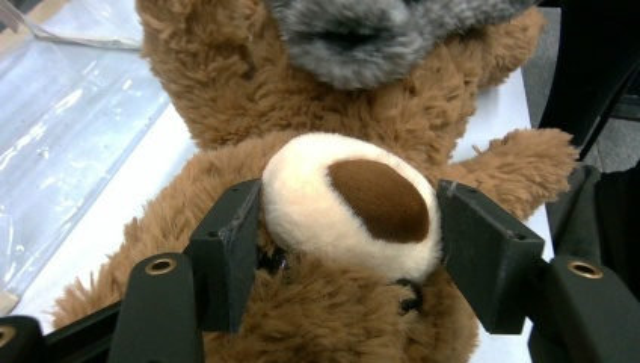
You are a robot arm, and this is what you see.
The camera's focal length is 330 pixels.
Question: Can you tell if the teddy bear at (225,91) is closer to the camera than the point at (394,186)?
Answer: no

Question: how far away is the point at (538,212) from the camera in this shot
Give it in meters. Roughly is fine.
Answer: about 0.20 meters

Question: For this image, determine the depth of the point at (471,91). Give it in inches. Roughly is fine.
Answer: about 6 inches

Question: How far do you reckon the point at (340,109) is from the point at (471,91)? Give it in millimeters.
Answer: about 69 millimeters

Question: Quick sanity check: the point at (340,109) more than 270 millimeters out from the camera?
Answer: no

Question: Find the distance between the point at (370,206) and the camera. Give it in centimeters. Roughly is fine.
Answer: about 9 centimeters

